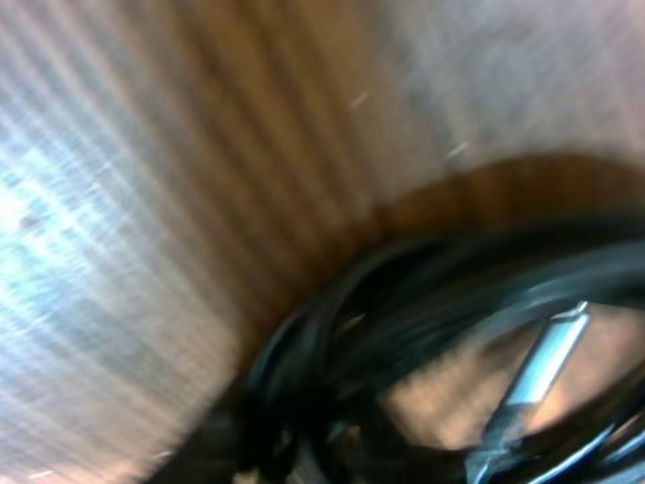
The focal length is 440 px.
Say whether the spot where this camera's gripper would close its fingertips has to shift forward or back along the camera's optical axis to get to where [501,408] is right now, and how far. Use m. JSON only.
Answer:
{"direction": "forward", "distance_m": 0.021}

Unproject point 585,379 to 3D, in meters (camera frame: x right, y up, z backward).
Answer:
(0.068, -0.036, -0.115)

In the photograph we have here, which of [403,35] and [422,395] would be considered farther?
[422,395]

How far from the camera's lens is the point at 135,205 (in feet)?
0.229

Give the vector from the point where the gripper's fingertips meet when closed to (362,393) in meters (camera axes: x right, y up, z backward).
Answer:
(0.013, 0.004, 0.010)

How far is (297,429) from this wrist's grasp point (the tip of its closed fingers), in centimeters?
0.7

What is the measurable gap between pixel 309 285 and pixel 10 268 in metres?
0.053

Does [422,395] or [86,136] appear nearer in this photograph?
[86,136]

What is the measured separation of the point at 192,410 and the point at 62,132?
6.5 cm

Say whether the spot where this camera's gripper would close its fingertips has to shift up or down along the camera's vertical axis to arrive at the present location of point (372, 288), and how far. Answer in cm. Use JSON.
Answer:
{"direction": "up", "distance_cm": 2.5}

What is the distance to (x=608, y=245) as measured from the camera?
0.286ft

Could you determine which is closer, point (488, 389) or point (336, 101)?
point (336, 101)

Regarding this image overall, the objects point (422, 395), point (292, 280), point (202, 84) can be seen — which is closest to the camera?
point (202, 84)

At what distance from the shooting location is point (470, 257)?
0.283ft

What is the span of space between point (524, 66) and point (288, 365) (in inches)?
2.67

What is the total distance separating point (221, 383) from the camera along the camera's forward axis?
9.4cm

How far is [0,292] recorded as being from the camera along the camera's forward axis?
2.90 inches

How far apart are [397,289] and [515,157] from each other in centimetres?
3.2

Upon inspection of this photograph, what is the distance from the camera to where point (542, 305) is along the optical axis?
9.1 cm

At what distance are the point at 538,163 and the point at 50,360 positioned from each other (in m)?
0.099

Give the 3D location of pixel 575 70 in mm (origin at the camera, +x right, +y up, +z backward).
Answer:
(40, 27, -71)

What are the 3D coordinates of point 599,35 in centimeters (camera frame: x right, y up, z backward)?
(4.3, 3.2, -6.9)

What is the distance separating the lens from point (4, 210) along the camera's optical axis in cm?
6.6

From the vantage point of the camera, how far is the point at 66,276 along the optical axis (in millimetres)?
74

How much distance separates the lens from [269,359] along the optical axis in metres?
0.090

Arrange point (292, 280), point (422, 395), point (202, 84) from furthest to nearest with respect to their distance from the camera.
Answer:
point (422, 395), point (292, 280), point (202, 84)

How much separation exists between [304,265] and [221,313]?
0.75 inches
